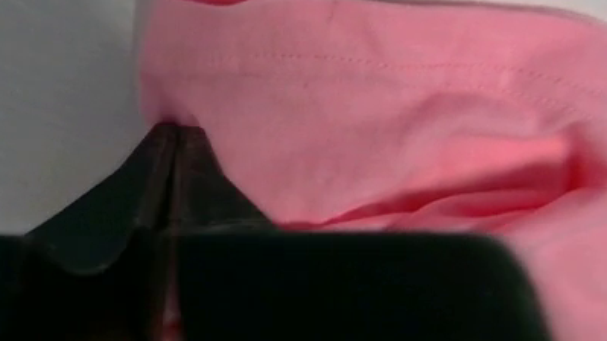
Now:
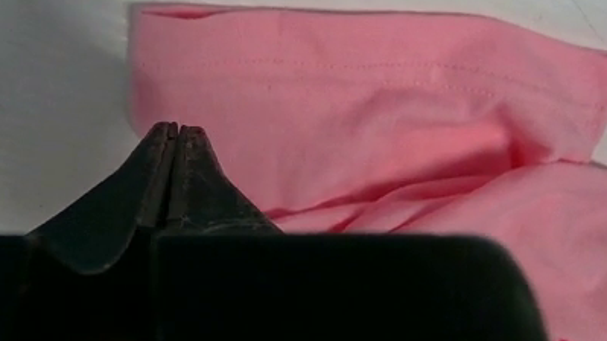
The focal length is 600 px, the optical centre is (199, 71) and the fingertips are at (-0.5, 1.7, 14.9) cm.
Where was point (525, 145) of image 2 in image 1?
[593, 163]
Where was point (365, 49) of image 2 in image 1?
[428, 47]
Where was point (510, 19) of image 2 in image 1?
out of view
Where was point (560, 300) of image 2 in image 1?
[594, 323]
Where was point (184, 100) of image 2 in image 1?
[202, 96]
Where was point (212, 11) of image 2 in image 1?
out of view
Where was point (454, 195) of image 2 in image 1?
[502, 214]
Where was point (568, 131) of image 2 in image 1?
out of view
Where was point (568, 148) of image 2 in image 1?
out of view
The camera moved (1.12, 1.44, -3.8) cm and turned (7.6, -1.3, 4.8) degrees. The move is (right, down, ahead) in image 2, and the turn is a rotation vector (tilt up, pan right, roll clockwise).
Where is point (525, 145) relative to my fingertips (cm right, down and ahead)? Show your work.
In image 1: (593, 163)
Lens distortion: small
Without the rotation = (593, 163) rotated by (-7.6, 1.3, -4.8) degrees = (634, 213)
Disparity in x = 634 - 525 = 109 px
Pixels from centre = 634 - 199 = 435 px
Depth = (focal length * move right - pixels from centre * move ahead) / disparity = (600 * 1.12 - 435 * (-3.8)) / 109 = (672 - (-1653)) / 109 = 2325 / 109 = 21.3 cm
Right of the camera = (x - centre x) * depth / focal length = (525 - 199) * 21.3 / 600 = 11.6 cm
Down from the camera = (y - centre y) * depth / focal length = (145 - 71) * 21.3 / 600 = 2.6 cm
From the fingertips = (right, down, depth) - fingertips = (11.6, 2.6, 21.3) - (-0.5, 1.7, 14.9) = (12.1, 0.9, 6.4) cm
Is that point where the fingertips would close? no
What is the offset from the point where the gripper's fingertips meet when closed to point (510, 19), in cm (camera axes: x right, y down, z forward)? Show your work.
In image 1: out of view, so can't triangulate
Estimated depth: about 19.5 cm
Right of the camera = (x - centre x) * depth / focal length = (510 - 199) * 19.5 / 600 = 10.1 cm
Down from the camera = (y - centre y) * depth / focal length = (19 - 71) * 19.5 / 600 = -1.7 cm
From the fingertips = (right, down, depth) - fingertips = (10.1, -1.7, 19.5) - (-0.5, 1.7, 14.9) = (10.6, -3.4, 4.6) cm
Is that point where the fingertips would close? no
